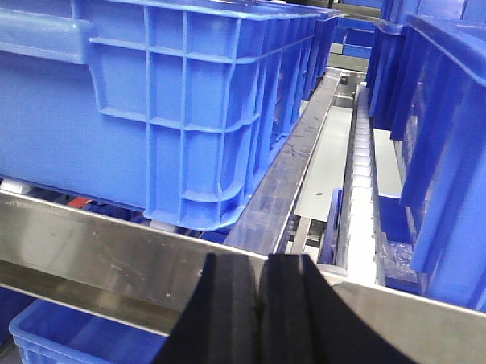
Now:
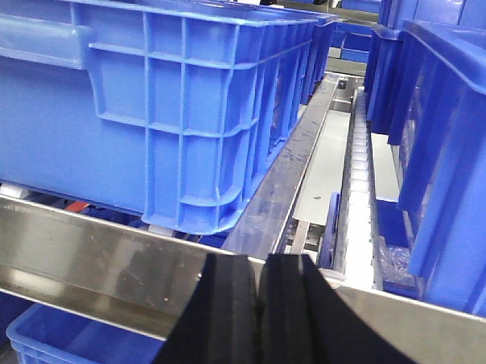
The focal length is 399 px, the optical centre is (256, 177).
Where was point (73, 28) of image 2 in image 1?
[74, 22]
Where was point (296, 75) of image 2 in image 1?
[298, 70]
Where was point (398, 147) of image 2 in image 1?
[401, 143]
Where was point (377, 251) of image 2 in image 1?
[380, 247]
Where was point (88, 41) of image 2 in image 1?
[89, 35]
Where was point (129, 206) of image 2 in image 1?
[130, 202]
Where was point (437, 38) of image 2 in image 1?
[441, 32]
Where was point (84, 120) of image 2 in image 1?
[85, 115]
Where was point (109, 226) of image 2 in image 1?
[111, 221]
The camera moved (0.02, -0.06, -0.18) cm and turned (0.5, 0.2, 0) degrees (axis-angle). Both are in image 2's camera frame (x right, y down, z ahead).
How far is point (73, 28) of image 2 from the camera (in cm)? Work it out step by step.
Same point in image 1: (74, 22)
Lens distortion: small
Without the rotation = (74, 22) rotated by (-0.5, -0.2, 0) degrees = (73, 26)
Shift in y = 26 - 28 = -2 px, too small to triangulate
Estimated depth ≈ 25.3 cm
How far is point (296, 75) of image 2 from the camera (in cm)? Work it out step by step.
Same point in image 1: (298, 70)
Lens distortion: small
Without the rotation = (298, 70) rotated by (-0.5, -0.2, 0) degrees = (296, 74)
Shift in y = 74 - 75 = -1 px, too small to triangulate
Estimated depth ≈ 53.3 cm
